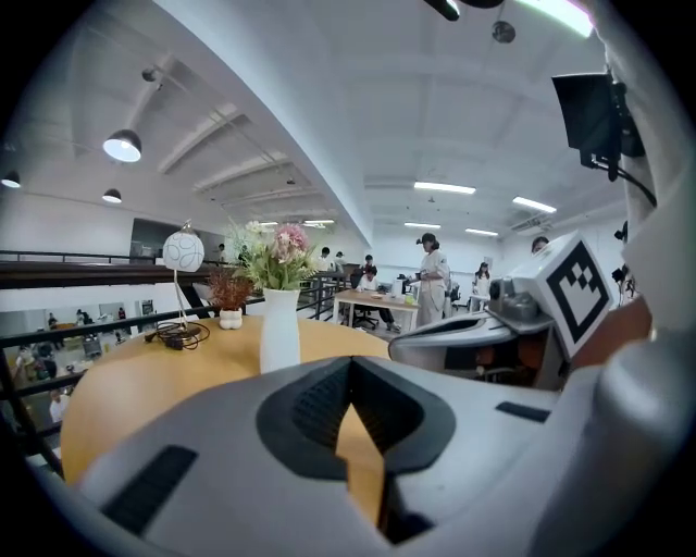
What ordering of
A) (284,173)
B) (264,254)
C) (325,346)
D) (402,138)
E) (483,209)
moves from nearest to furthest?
1. (264,254)
2. (325,346)
3. (402,138)
4. (284,173)
5. (483,209)

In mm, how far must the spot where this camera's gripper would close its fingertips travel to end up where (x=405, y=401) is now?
55

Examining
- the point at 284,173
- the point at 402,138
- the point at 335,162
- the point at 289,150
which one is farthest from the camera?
the point at 284,173

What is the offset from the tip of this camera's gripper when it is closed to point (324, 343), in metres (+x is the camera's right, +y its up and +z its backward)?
(-0.099, -0.186, -0.472)

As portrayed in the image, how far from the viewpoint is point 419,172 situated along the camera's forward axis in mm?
3146

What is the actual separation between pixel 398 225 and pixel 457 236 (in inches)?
91.53

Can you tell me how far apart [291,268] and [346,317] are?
2.816 m

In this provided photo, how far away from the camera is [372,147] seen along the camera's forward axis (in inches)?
103.41

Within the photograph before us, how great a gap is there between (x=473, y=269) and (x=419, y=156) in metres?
4.693

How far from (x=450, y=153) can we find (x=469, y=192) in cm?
85.3

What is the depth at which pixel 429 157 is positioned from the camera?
2647mm

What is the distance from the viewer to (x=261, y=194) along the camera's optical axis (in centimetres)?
435.1

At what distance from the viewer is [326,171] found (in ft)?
5.813

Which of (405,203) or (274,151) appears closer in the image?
(274,151)

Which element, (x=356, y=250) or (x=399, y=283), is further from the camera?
(x=356, y=250)

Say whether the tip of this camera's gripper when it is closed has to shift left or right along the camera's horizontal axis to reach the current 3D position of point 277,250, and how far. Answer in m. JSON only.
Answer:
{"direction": "left", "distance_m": 0.138}

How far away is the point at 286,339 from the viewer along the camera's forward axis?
0.300 m

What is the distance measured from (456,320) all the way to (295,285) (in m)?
0.277

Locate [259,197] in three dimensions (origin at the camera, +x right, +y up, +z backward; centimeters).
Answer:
(-284.9, 259.7, -451.8)

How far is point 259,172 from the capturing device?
3362 mm

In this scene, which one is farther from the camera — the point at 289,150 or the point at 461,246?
the point at 461,246

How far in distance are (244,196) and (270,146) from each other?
278.6 cm

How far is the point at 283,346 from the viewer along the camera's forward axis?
0.973 ft

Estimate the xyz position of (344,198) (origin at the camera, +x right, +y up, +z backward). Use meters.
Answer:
(-0.080, 1.309, -2.502)

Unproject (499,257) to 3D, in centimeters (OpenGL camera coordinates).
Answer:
(590.4, 85.5, -507.5)

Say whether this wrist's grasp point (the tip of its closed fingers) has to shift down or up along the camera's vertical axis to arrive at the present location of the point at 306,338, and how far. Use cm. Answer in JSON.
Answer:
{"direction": "down", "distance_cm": 17.8}

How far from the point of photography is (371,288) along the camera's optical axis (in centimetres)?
288.2
